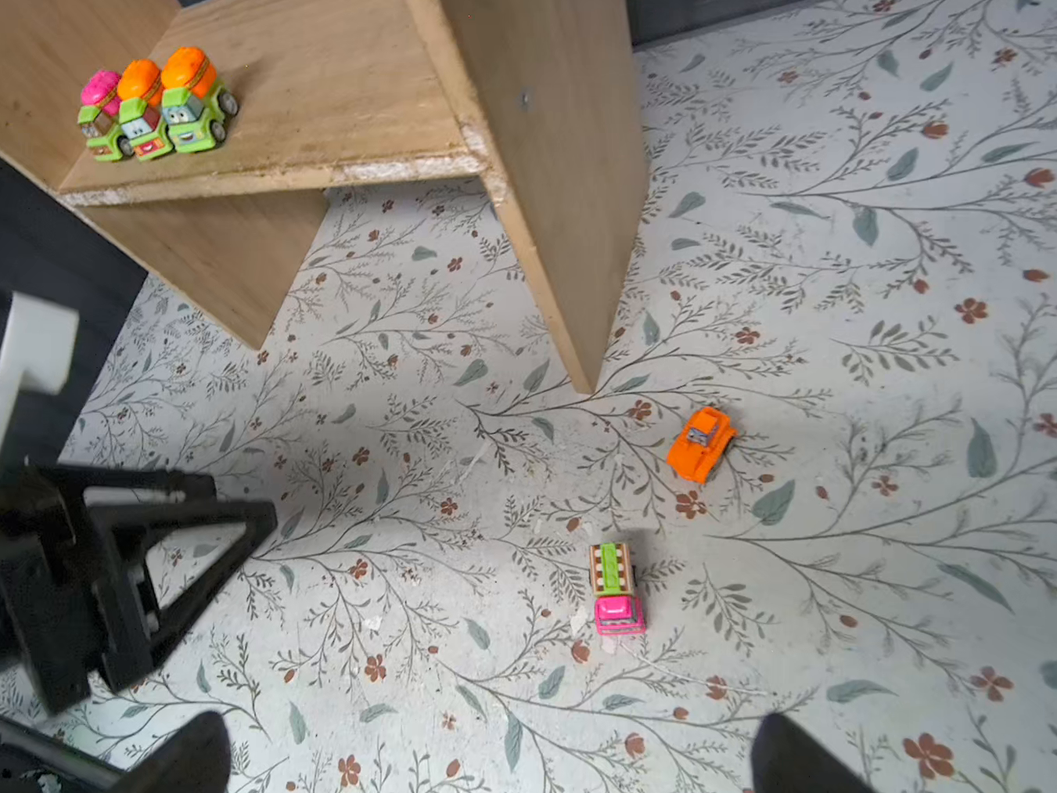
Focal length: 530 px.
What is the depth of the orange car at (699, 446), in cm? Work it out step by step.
Physical size ≈ 4.5 cm
Endpoints: (680, 475), (722, 413)
Size in pixels = √((722 − 680)² + (475 − 413)²) = 75 px
Distance = focal length × physical size / size in pixels = 530 × 4.5 / 75 = 31.8 cm
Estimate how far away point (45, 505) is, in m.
0.21
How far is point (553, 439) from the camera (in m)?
0.41
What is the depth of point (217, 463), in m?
0.54
